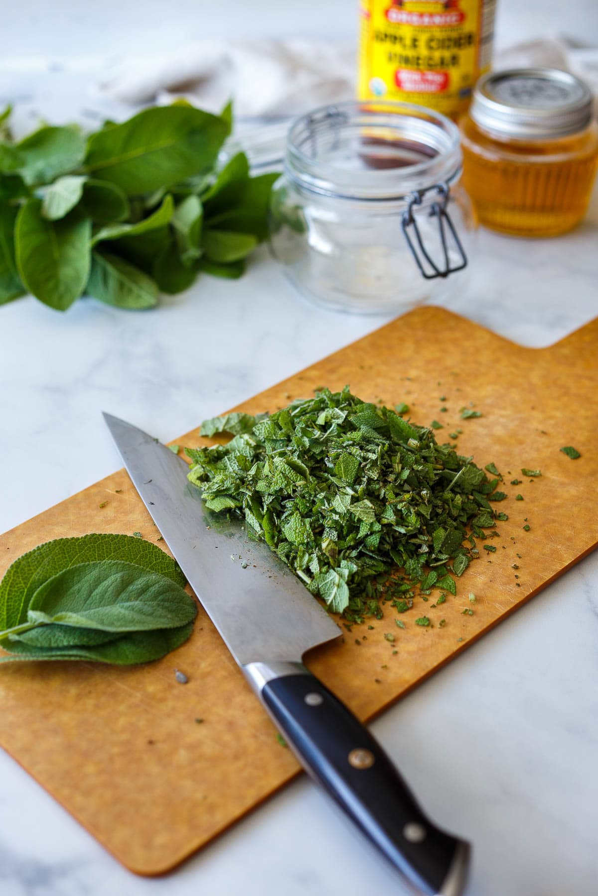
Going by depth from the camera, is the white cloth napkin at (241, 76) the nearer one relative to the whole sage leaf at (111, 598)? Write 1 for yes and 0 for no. 0
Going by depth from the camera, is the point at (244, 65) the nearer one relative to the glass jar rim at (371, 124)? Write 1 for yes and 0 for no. 0
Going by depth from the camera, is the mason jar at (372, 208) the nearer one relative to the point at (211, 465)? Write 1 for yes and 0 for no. 0
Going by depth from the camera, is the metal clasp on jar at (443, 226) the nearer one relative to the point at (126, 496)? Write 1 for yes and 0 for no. 0
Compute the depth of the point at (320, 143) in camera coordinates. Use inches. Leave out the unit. 30.4
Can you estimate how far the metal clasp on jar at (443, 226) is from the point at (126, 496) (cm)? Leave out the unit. 24.0
